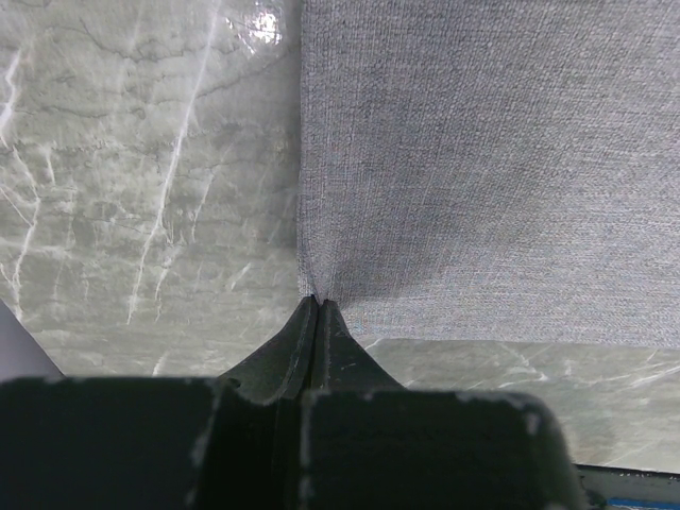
Can you tell how far pixel (x=653, y=485) is from the camera? 31.7 centimetres
Estimate the camera's range to pixel (x=271, y=153). 12.2 centimetres
Which one is deeper in the image, pixel (x=540, y=204) or pixel (x=339, y=357)? pixel (x=540, y=204)
